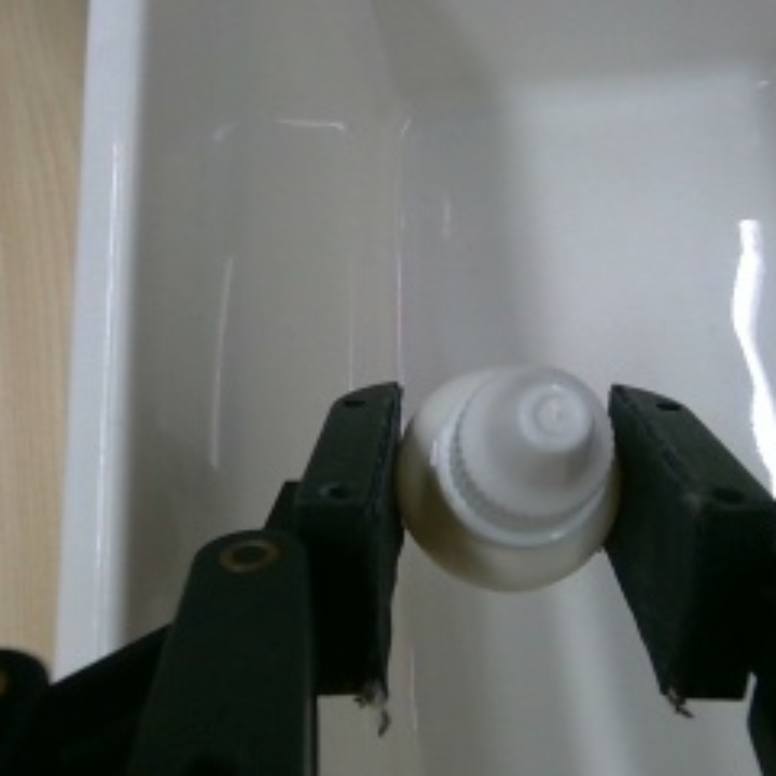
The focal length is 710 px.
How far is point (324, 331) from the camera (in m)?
0.202
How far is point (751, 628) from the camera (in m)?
0.074
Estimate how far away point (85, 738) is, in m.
0.059
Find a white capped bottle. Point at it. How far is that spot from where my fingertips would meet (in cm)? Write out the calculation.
Where the fingertips would meet: at (488, 429), depth ≈ 11.2 cm
White capped bottle: at (509, 480), depth ≈ 8.3 cm
Forward = object depth - fingertip depth = 8.3 - 11.2 = -2.9 cm
Right of the fingertips ≈ 0.0 cm
Down from the fingertips ≈ 0.4 cm
Distance = sqrt(forward^2 + right^2 + down^2) = sqrt((-2.9)^2 + 0.0^2 + 0.4^2) = 2.9 cm
